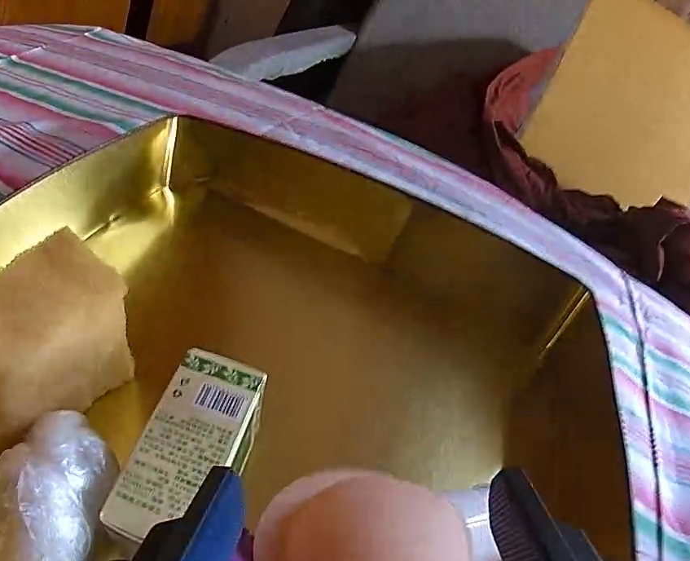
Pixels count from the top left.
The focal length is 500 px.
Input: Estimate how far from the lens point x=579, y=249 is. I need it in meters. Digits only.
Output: 0.440
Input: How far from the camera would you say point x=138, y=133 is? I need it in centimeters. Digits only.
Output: 25.8
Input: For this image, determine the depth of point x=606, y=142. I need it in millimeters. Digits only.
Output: 856
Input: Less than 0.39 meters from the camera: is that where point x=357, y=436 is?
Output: yes
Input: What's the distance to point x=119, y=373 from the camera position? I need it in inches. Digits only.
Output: 7.0
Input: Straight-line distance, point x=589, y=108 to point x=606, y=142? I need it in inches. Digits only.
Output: 2.9
